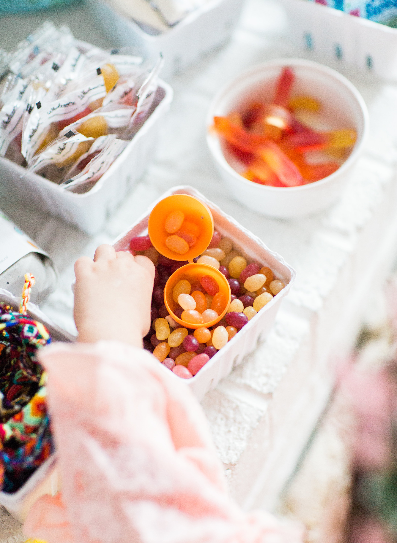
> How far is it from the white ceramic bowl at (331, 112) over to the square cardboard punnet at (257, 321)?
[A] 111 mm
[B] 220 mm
B
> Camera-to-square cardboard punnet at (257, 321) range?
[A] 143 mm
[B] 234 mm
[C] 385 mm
C
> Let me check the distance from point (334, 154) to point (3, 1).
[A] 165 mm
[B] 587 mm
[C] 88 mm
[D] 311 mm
D
